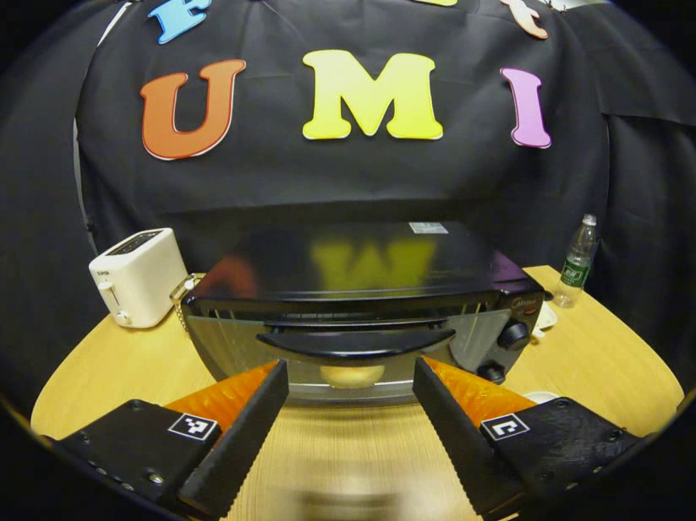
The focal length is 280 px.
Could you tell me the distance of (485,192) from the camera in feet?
1.984

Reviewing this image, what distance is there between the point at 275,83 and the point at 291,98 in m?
0.067

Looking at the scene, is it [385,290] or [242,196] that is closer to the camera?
[385,290]

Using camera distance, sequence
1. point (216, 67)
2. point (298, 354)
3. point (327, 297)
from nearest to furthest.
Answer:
point (298, 354) < point (327, 297) < point (216, 67)

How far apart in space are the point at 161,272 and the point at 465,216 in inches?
27.82

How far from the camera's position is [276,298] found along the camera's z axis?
197mm

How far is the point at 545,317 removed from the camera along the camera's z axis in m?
0.384

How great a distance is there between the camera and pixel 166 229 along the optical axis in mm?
489

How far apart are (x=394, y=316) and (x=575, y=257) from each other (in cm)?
45.0

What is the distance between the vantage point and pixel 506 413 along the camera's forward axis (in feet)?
0.246

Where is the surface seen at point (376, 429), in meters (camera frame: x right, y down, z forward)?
(0.031, 0.223, 0.254)

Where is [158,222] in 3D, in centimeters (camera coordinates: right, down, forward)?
(-49.2, -10.6, 56.8)

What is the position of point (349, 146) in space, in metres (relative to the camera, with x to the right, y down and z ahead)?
(0.003, -0.286, 0.548)

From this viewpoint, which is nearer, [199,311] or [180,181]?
[199,311]

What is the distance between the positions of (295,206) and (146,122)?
19.98 inches

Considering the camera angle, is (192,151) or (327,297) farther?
(192,151)

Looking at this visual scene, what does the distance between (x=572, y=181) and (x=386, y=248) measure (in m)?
0.788

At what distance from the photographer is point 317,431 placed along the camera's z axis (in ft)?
0.831

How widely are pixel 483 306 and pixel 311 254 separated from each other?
0.581 feet

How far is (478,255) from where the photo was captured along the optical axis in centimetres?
26.1

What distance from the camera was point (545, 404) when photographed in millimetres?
67

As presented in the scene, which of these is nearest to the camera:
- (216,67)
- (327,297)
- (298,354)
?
(298,354)

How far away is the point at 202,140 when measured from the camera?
20.08 inches
